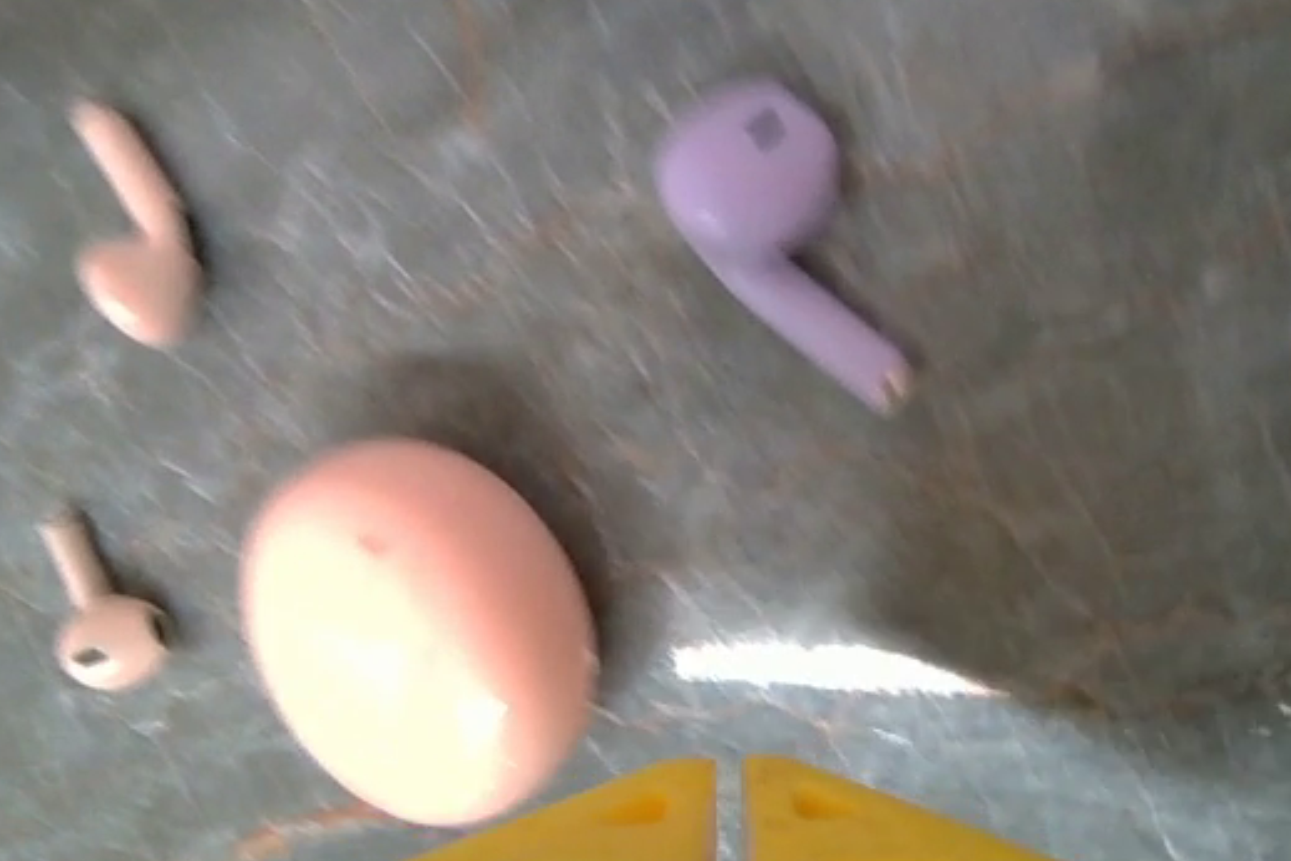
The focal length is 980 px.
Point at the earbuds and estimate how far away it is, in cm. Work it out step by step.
Position in the image: (133, 242)
Edge pixels: (133, 120), (143, 341)
Apparent size = sqrt((143 - 133)^2 + (341 - 120)^2) = 221 px
Real size ≈ 3.1 cm
Distance = focal length * real size / apparent size = 980 * 3.1 / 221 = 13.7 cm
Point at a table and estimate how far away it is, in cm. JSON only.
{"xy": [1215, 342], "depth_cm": 8.3}
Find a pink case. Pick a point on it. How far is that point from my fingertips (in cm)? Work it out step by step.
Where the fingertips would meet: at (730, 798), depth ≈ 9.3 cm
Pink case: at (419, 628), depth ≈ 10.9 cm
Ahead = object depth - fingertip depth = 10.9 - 9.3 = 1.6 cm
Right of the fingertips ≈ -3.5 cm
Down from the fingertips ≈ -1.3 cm
Total distance = sqrt(ahead^2 + right^2 + down^2) = sqrt(1.6^2 + (-3.5)^2 + (-1.3)^2) = 4.1 cm
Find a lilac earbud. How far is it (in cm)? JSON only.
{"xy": [767, 217], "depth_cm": 8.7}
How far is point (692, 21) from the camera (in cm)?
9.6
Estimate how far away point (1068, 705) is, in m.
0.099
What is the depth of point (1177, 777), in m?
0.096
